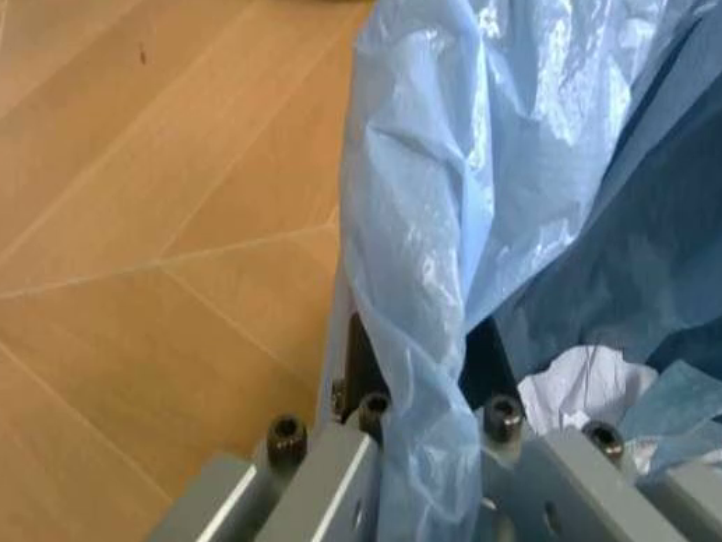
> the depth at the spot at pixel 21,83?
A. 25.1 inches B. 40.6 inches
A
> the depth at the spot at pixel 267,6?
A. 29.2 inches B. 14.4 inches
A
> the depth at the spot at pixel 136,74?
A. 25.9 inches B. 13.3 inches
A
> the depth at the spot at pixel 147,397?
A. 10.8 inches B. 53.2 inches C. 18.3 inches D. 31.2 inches
C
